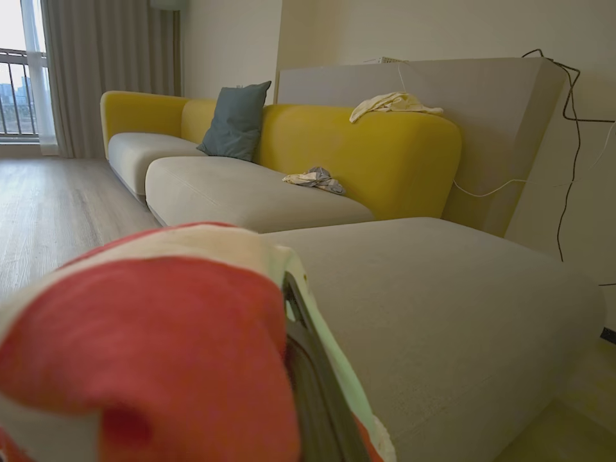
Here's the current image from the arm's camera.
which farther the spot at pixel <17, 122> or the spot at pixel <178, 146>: spot at pixel <17, 122>
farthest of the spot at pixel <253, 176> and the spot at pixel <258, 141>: spot at pixel <258, 141>
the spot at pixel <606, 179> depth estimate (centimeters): 119
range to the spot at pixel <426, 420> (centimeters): 34
